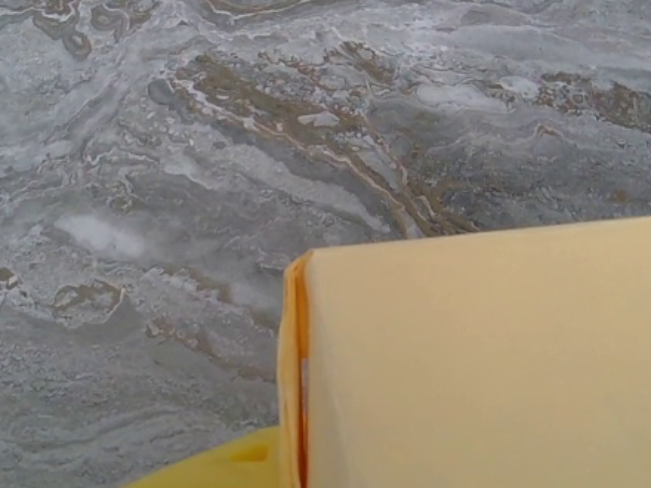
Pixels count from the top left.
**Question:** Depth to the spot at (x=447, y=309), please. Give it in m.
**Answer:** 0.067

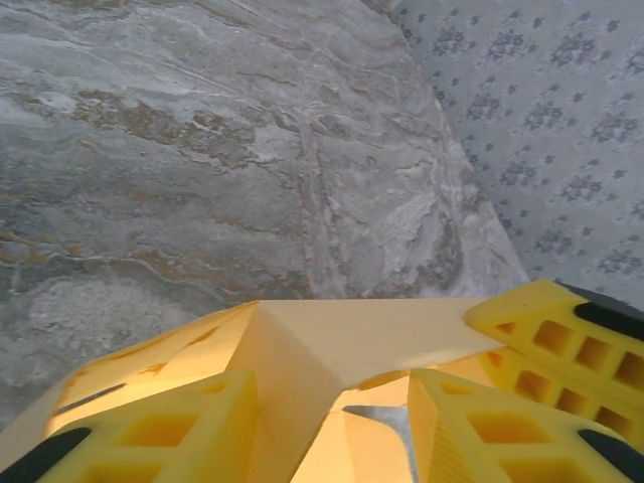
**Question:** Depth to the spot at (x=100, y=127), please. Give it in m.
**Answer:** 0.228

